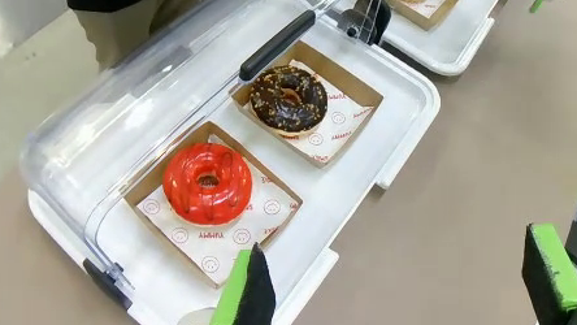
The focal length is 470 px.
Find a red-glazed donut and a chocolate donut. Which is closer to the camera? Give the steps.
Red-glazed donut: at (205, 176), depth ~ 49.7 cm
Chocolate donut: at (290, 102), depth ~ 58.7 cm
Comparison: 49.7 < 58.7
Closer: red-glazed donut
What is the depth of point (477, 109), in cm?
77.2
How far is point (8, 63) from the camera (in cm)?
138.4
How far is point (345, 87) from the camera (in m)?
0.656
